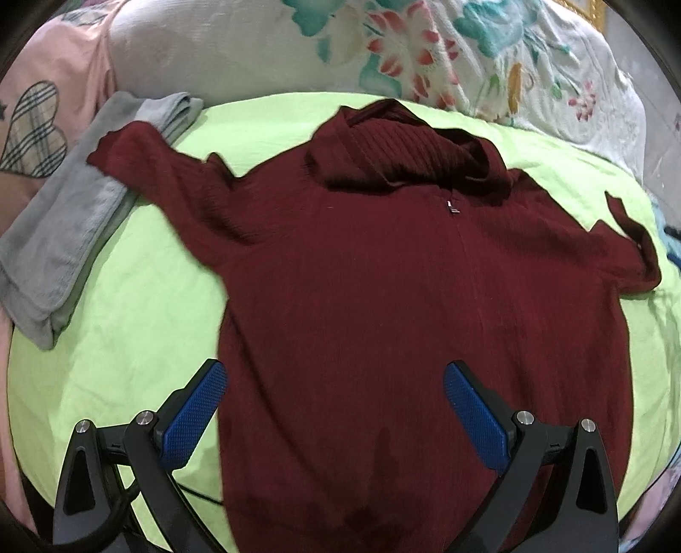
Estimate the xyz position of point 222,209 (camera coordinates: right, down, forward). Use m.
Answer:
(-0.116, -0.080, 0.246)

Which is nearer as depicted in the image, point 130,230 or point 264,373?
point 264,373

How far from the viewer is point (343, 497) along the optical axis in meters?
0.13

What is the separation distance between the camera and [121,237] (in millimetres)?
262

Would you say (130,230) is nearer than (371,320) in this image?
No

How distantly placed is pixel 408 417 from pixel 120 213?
0.42 meters

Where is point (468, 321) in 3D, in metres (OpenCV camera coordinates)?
(0.112, 0.029, 0.201)

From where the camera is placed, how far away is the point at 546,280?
221mm

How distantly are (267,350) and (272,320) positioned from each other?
2.5 centimetres

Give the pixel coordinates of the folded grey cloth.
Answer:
(64, 238)

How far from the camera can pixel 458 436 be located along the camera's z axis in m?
0.15

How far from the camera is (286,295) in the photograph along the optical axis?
8.27 inches

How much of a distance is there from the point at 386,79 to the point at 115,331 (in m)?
0.55

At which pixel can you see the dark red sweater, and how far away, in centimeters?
(404,298), 21.2 centimeters

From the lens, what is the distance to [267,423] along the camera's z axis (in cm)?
15.3

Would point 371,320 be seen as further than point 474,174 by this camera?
No

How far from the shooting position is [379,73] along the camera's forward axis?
1.145 ft

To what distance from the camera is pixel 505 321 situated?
200 millimetres

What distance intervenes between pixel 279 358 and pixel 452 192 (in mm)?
273
